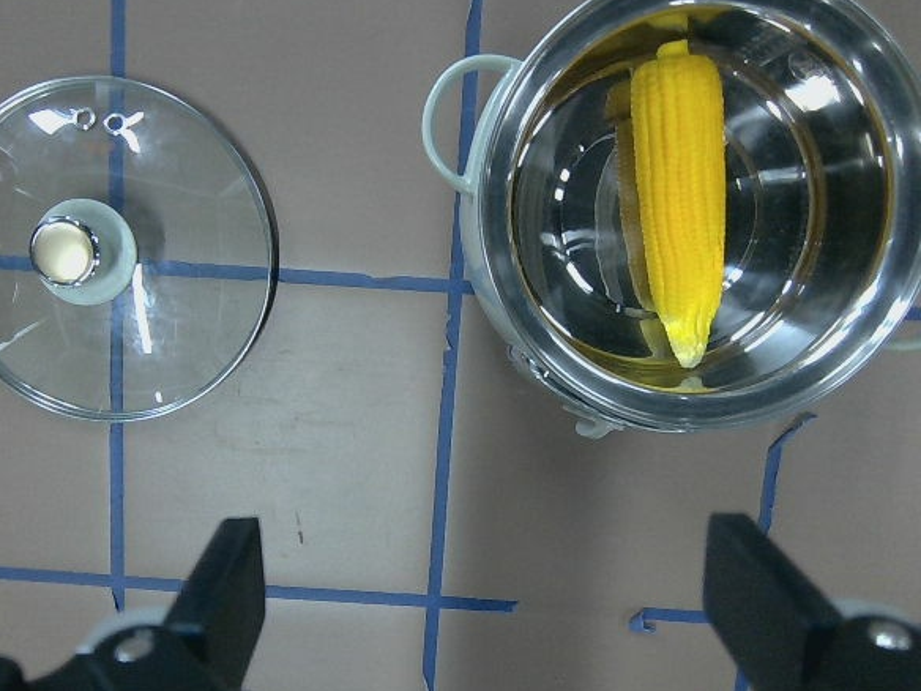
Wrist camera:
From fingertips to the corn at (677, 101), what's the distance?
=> 33.2cm
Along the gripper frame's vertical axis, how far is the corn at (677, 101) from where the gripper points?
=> 12.4cm up
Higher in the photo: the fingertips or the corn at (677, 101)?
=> the corn at (677, 101)
